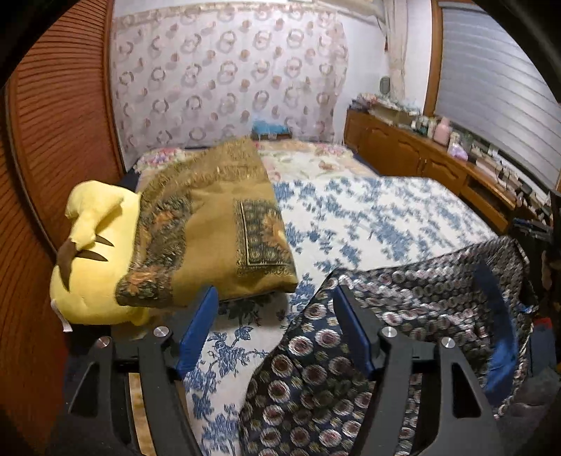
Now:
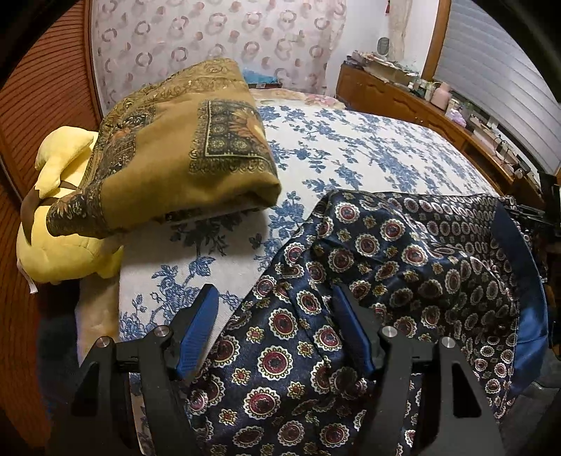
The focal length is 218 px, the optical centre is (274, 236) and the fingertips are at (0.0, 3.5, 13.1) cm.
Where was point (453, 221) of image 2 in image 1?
[437, 283]
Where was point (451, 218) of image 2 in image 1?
[435, 280]
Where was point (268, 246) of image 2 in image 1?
[289, 318]
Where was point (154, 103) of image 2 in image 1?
[190, 189]
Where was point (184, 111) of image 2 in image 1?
[221, 211]
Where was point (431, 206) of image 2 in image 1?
[416, 274]
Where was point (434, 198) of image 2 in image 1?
[421, 265]
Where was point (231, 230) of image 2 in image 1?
[262, 306]
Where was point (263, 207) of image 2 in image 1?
[286, 292]
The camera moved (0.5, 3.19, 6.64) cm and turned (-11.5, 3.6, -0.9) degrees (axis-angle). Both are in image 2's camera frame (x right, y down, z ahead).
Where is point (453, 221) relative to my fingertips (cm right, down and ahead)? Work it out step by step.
Same point in image 1: (437, 283)
Lens distortion: too large to triangulate
Estimated depth ≈ 16.6 cm
Right of the camera ≈ 18.4 cm
Down from the camera ≈ -1.5 cm
From the fingertips = (right, down, depth) - fingertips = (18.4, -1.5, 16.6) - (0.0, 3.5, 13.1) = (18.4, -5.0, 3.5) cm
Would closing now pinch that exact spot? no
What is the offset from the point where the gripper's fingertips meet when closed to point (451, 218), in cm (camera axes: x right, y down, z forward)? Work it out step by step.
Same point in image 1: (435, 280)
Lens distortion: too large to triangulate
Estimated depth ≈ 16.6 cm
Right of the camera ≈ 18.0 cm
Down from the camera ≈ -1.8 cm
From the fingertips = (right, down, depth) - fingertips = (18.0, -1.8, 16.6) - (0.0, 3.5, 13.1) = (18.0, -5.3, 3.5) cm
Would closing now pinch that exact spot? no
